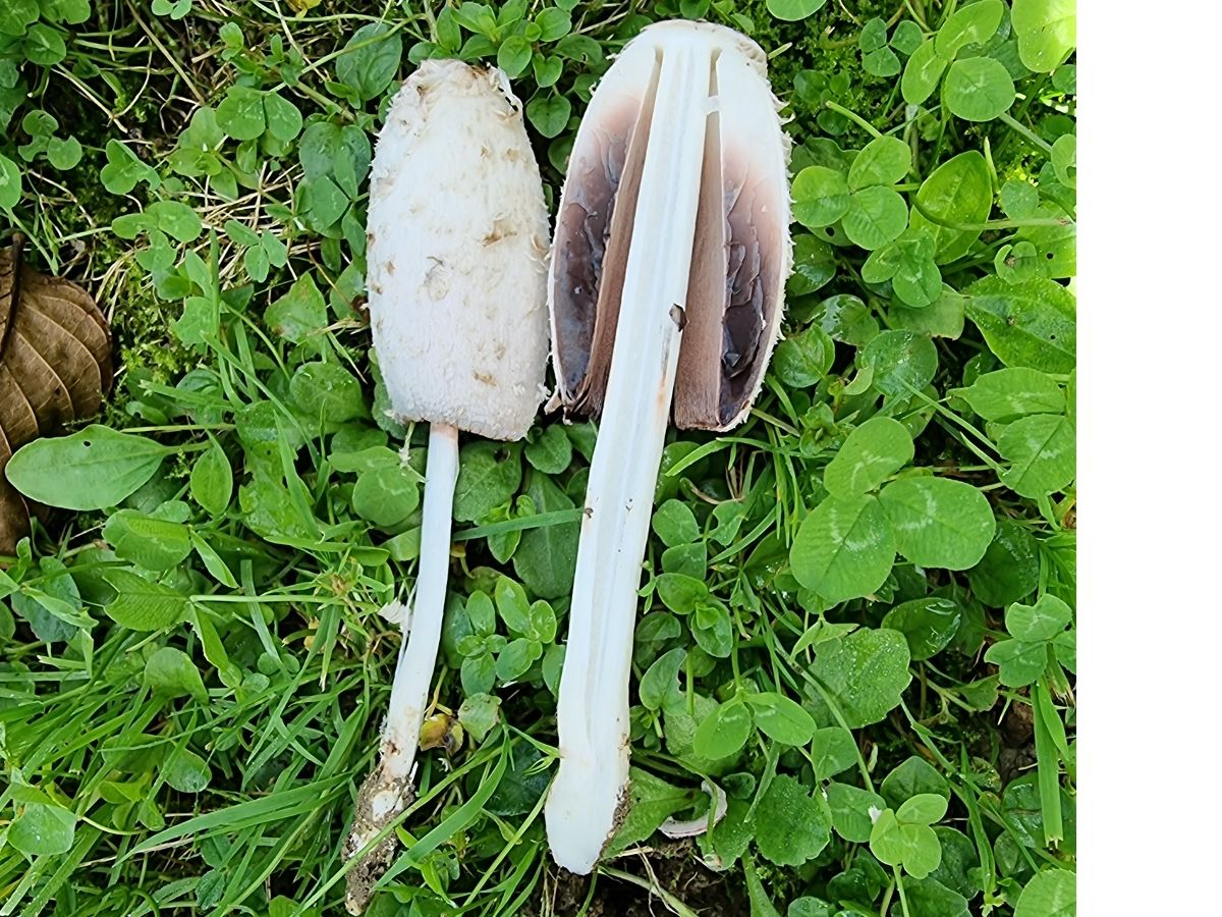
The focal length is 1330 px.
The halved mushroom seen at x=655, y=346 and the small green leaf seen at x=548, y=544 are 5 centimetres apart.
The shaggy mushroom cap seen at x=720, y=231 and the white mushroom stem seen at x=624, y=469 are 5 centimetres apart.
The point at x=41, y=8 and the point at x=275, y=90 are 5 centimetres apart.
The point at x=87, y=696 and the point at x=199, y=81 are 13 centimetres apart.
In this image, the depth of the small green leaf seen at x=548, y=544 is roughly 28 centimetres.
